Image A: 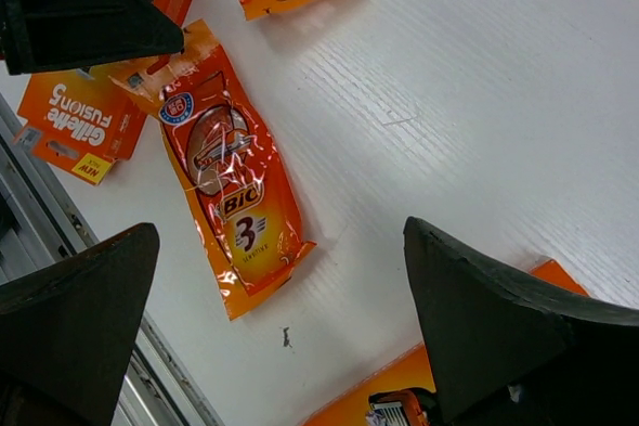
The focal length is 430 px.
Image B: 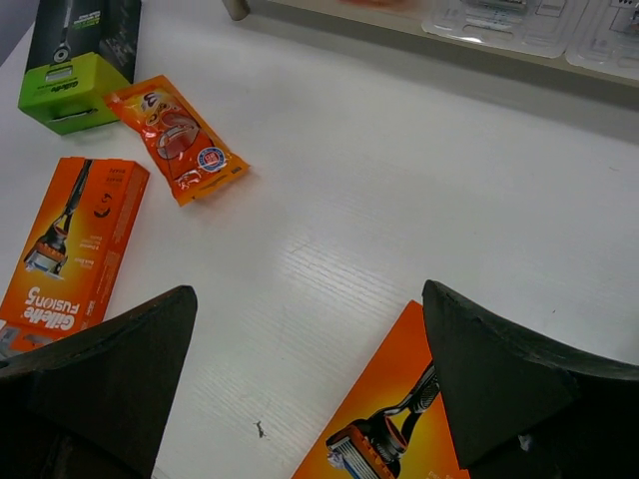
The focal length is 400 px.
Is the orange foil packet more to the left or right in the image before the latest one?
left
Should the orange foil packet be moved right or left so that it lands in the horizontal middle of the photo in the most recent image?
right
